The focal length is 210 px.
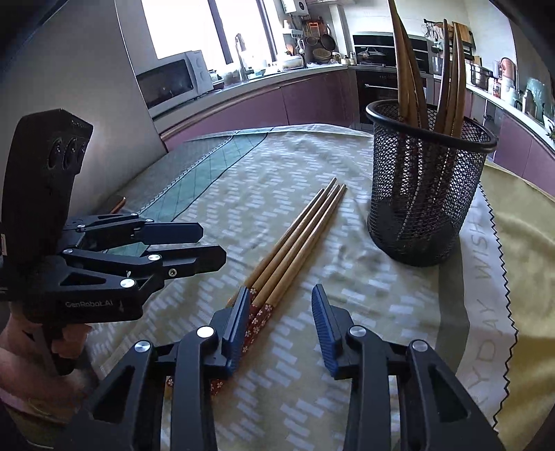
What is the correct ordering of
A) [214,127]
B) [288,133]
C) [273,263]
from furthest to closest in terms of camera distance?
[214,127], [288,133], [273,263]

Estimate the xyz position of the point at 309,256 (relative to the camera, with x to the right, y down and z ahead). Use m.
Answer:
(0.023, 0.012, 0.153)

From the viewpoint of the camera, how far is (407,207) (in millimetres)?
108

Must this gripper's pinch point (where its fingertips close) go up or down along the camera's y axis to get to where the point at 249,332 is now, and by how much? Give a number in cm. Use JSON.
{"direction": "down", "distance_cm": 2.0}

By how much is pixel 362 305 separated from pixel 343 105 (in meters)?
2.31

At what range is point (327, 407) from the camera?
0.267ft

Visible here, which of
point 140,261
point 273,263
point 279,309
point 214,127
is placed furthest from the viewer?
point 214,127

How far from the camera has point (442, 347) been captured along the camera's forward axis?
0.269 feet

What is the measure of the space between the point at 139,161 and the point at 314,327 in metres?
0.55

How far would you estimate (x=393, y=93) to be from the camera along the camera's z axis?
1.58 m

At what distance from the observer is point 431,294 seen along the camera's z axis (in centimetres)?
10.8

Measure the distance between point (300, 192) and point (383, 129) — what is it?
12.1 centimetres

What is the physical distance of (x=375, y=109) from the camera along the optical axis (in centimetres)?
10.5

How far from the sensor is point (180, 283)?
0.16 metres

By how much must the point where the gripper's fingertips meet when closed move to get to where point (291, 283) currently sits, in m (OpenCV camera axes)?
(0.008, -0.007, 0.010)

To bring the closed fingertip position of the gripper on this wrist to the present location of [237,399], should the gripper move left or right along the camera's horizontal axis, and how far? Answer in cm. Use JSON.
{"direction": "left", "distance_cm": 2.4}

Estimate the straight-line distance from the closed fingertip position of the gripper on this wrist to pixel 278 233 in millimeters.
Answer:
61

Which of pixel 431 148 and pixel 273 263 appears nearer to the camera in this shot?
pixel 431 148

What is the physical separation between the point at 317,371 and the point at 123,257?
121 mm

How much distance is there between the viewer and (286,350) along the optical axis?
109 millimetres

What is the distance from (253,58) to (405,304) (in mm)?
1901

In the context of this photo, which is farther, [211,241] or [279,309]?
[211,241]

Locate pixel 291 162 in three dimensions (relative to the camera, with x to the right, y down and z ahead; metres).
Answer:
(0.017, -0.098, 0.258)

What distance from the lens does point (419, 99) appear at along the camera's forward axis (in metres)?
0.10

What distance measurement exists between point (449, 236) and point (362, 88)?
2.40 m

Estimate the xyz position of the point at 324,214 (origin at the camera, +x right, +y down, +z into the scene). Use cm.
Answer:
(3.9, -2.1, 17.3)

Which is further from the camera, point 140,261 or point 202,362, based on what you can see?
point 140,261
